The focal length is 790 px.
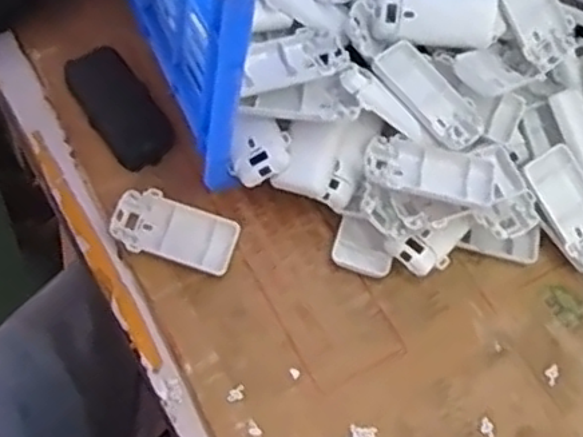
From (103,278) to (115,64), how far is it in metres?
0.179

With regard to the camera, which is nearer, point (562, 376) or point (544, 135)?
point (562, 376)

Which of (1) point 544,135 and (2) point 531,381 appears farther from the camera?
(1) point 544,135

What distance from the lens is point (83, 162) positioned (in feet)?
2.055

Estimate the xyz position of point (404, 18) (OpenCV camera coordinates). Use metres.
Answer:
(0.086, -0.154, 0.615)

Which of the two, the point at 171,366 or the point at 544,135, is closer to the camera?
the point at 171,366

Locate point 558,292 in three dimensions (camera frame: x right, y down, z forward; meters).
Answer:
(0.206, 0.057, 0.629)

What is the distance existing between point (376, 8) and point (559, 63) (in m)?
0.169

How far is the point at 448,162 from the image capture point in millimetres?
607

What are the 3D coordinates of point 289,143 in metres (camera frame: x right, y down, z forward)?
(-0.002, -0.056, 0.592)

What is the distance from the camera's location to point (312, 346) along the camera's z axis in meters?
0.587

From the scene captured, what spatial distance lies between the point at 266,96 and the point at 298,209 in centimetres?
9.7

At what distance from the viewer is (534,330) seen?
611 millimetres

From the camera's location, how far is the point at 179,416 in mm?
557

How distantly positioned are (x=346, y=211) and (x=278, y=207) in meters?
0.056

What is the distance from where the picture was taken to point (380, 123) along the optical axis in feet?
1.993

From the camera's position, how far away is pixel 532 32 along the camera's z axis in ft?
2.141

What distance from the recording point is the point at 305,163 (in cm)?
59.0

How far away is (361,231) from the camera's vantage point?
0.616m

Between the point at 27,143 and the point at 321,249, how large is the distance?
0.252m

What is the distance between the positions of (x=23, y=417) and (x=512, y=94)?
0.464 metres
